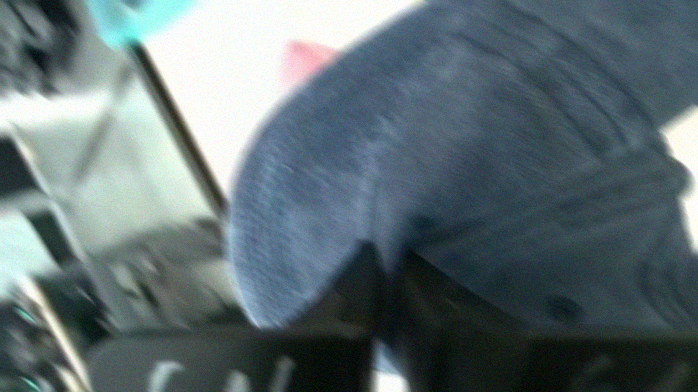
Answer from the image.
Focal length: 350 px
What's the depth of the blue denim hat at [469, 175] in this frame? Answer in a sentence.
The camera's distance to the blue denim hat at [469, 175] comes out to 0.10m.

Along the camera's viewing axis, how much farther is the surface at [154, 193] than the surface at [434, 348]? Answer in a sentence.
Subtracting the depth of the surface at [434, 348] from that of the surface at [154, 193] gives 2.49m.

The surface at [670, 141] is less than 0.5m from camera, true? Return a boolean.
true

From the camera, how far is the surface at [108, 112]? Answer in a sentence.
The surface at [108, 112] lies at roughly 2.57m from the camera.

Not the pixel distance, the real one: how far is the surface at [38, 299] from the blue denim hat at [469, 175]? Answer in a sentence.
The 3D distance between the surface at [38, 299] and the blue denim hat at [469, 175] comes to 2.42m.

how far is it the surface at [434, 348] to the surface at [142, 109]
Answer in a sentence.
From the surface at [434, 348] to the surface at [142, 109] it is 2.68m.

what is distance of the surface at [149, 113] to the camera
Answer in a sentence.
Relative to the camera, the surface at [149, 113] sits at a depth of 2.24m.

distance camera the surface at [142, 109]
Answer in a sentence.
The surface at [142, 109] lies at roughly 2.28m from the camera.

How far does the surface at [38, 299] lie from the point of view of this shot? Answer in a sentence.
The camera's distance to the surface at [38, 299] comes out to 1.79m.

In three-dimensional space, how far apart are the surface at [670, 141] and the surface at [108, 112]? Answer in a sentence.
The surface at [670, 141] and the surface at [108, 112] are 3.14m apart.

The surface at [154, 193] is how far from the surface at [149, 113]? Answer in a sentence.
The 3D distance between the surface at [149, 113] and the surface at [154, 193] comes to 0.61m.

